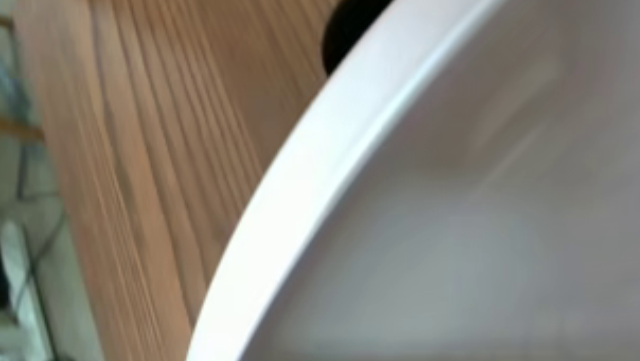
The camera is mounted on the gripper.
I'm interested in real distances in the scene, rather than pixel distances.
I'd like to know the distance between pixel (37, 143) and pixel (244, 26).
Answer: 67.4 inches.
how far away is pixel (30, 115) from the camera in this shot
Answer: 72.2 inches.
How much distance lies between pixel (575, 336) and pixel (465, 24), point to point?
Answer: 4.1 inches.
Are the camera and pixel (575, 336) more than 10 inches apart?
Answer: Nope.
